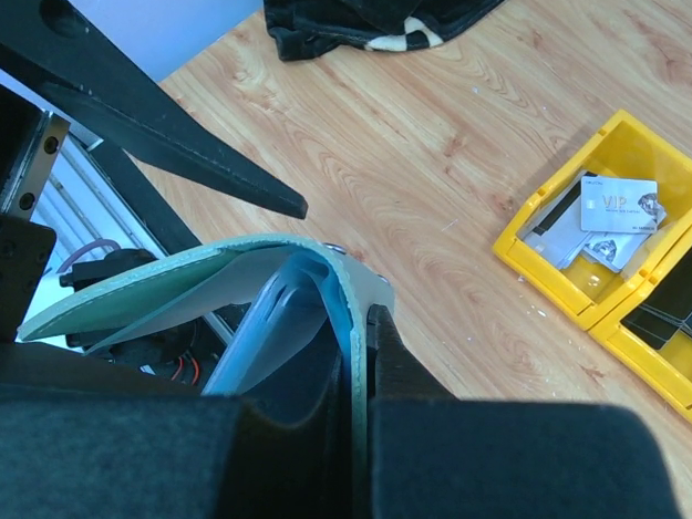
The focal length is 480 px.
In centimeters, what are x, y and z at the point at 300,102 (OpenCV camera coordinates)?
(-5.3, -19.0, 57.7)

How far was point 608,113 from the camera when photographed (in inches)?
20.61

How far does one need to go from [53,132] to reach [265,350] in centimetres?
10.8

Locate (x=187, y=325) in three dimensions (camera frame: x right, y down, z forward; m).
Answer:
(-0.150, 0.063, 0.468)

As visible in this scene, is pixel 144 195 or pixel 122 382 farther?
pixel 144 195

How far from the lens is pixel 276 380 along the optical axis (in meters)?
0.088

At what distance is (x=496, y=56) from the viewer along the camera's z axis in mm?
563

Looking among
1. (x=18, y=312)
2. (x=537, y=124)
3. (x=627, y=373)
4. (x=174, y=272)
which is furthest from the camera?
(x=537, y=124)

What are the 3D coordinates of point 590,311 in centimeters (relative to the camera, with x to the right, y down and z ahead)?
(22.5, 4.8, 42.1)

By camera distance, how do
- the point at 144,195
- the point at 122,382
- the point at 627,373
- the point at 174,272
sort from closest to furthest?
the point at 174,272
the point at 122,382
the point at 627,373
the point at 144,195

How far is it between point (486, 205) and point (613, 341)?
0.614 feet

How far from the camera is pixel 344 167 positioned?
0.545 meters

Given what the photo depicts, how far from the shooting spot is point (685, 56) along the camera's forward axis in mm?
532

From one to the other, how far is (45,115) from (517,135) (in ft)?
1.582

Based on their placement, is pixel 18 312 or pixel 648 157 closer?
pixel 18 312

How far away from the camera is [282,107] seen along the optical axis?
1.897 ft

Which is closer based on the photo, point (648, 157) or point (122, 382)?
point (122, 382)

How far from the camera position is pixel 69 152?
59.9 cm

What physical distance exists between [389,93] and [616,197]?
28.0cm

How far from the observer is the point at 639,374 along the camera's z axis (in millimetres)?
414

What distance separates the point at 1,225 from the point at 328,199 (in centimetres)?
40.1

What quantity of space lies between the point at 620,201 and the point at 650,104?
0.160 metres

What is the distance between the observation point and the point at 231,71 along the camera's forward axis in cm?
60.3
